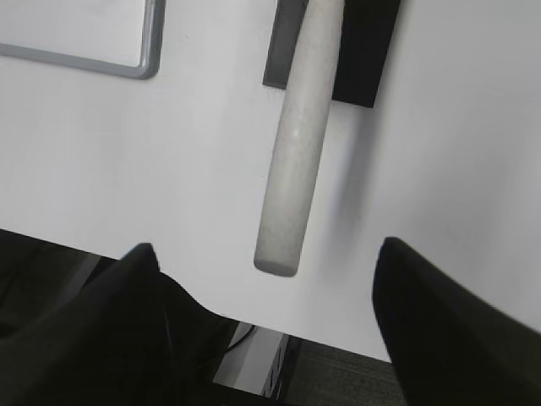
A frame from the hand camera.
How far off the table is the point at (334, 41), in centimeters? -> 13.3
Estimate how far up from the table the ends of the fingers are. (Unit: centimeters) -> 18.6
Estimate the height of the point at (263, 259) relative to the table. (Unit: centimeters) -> 14.7
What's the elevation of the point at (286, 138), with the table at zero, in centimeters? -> 14.2
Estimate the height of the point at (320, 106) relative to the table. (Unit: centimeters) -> 13.8
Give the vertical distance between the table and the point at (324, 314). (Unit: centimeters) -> 0.0
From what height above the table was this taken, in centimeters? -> 29.7
